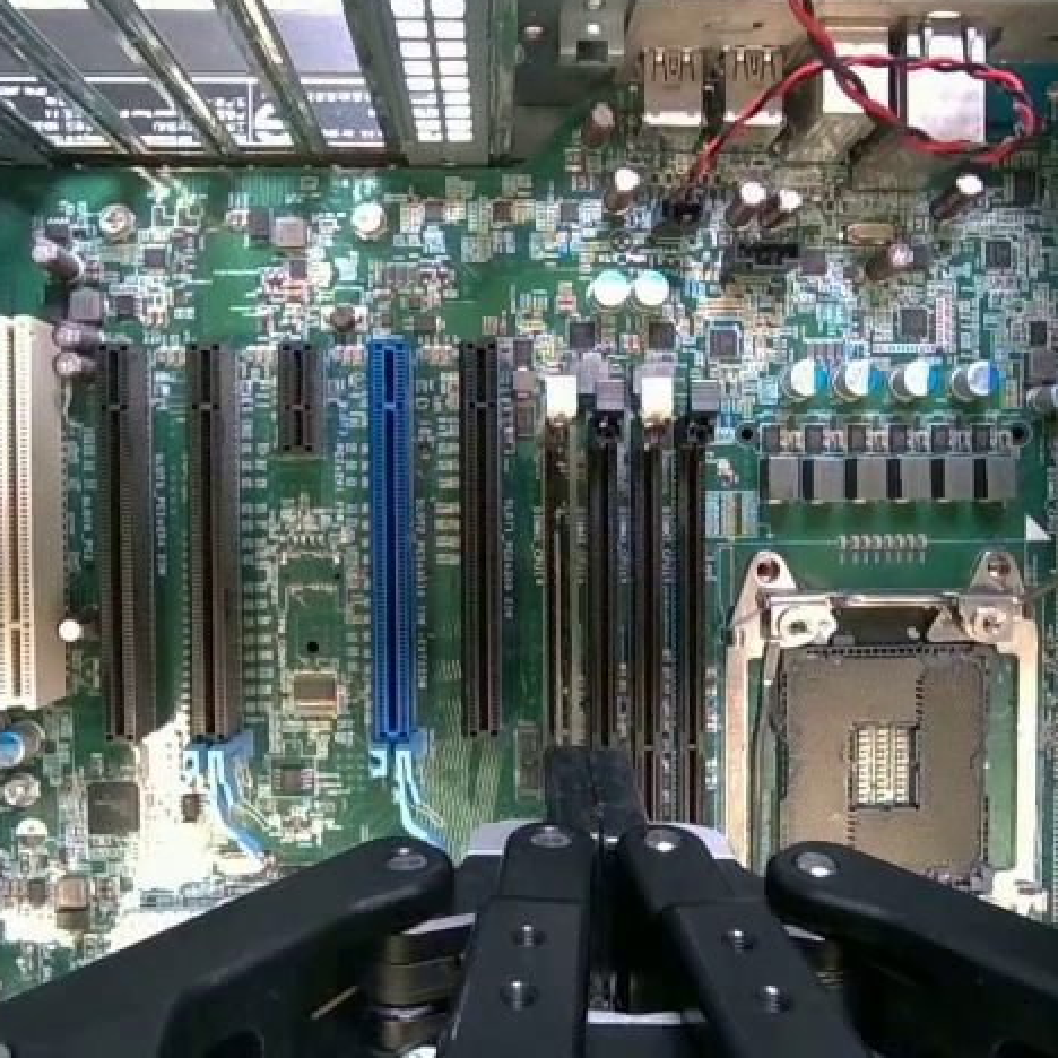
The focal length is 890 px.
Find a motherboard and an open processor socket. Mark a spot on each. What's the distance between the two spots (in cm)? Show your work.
Motherboard: pixel (360, 313), depth ≈ 21.1 cm
Open processor socket: pixel (889, 742), depth ≈ 21.4 cm
Gap in the image plane ≈ 16.4 cm
Depth gap = 21.4 - 21.1 = 0.3 cm
Total distance = sqrt(gap in the image plane^2 + depth gap^2) = sqrt(16.4^2 + 0.3^2) = 16.4 cm
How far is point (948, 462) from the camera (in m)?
0.210
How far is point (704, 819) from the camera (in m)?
0.212
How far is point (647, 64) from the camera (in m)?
0.194
